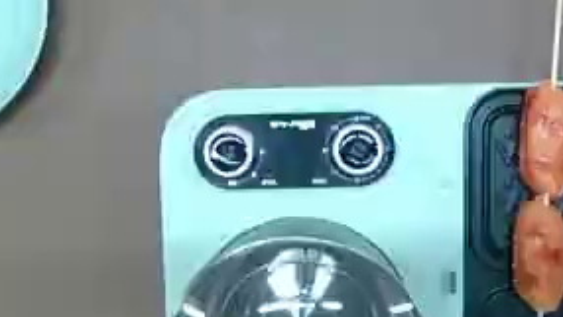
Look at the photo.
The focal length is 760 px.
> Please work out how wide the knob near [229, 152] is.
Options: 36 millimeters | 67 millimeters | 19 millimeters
36 millimeters
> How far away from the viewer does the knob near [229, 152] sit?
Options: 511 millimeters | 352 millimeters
511 millimeters
